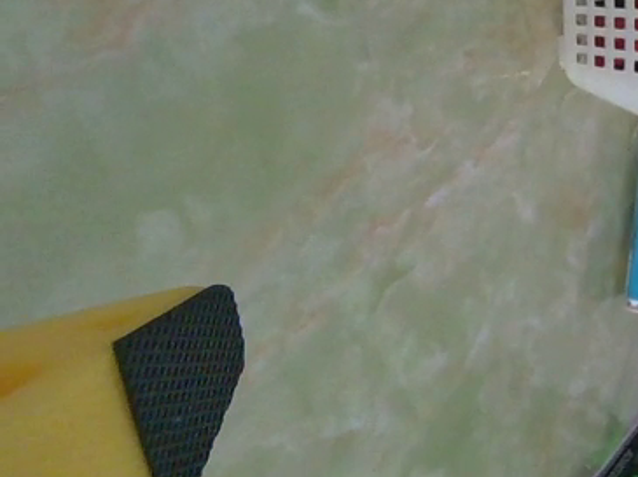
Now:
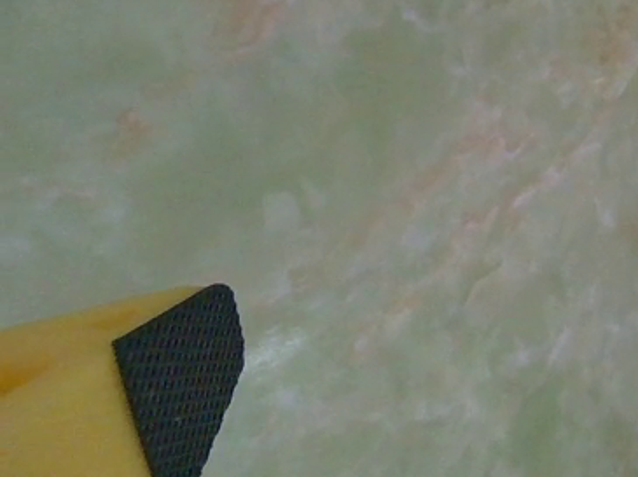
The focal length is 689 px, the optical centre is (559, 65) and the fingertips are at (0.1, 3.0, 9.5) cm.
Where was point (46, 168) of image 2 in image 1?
out of view
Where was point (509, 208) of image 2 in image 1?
[422, 209]
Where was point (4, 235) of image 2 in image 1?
out of view
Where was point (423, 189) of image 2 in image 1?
[327, 195]
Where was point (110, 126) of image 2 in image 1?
out of view
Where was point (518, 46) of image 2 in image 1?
[429, 37]
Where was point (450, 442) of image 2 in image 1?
[361, 456]
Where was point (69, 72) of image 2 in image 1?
out of view
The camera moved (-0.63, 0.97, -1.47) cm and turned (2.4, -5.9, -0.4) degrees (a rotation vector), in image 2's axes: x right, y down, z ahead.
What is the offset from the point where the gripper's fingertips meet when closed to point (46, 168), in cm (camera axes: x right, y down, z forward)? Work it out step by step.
In image 1: out of view, so can't triangulate
Depth by eye ≈ 18.3 cm
Right of the camera ≈ -13.8 cm
Down from the camera ≈ 2.8 cm
Offset = (right, down, depth) - fingertips = (-13.8, 2.8, 18.3) - (0.1, 3.0, 9.5) = (-13.9, -0.2, 8.8) cm
Would closing now pinch that exact spot? no
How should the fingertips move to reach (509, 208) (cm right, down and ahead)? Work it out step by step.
In image 1: (422, 209)
Lens distortion: small
With the camera's turn undone = (422, 209) rotated by (-2.4, 5.9, 0.4) degrees = (492, 236)
Shift in y = 236 - 208 = 28 px
Pixels from centre = 236 - 65 = 171 px
Depth = (focal length * move down - pixels from centre * move ahead) / shift = (689 * 0.97 - 171 * (-1.47)) / 28 = (668.33 - (-251.37)) / 28 = 919.7 / 28 = 32.8 cm
Right of the camera = (x - centre x) * depth / focal length = (509 - 559) * 32.8 / 689 = -2.4 cm
Down from the camera = (y - centre y) * depth / focal length = (208 - 65) * 32.8 / 689 = 6.8 cm
Offset = (right, down, depth) - fingertips = (-2.4, 6.8, 32.8) - (0.1, 3.0, 9.5) = (-2.5, 3.8, 23.3) cm
Would closing now pinch that exact spot? no
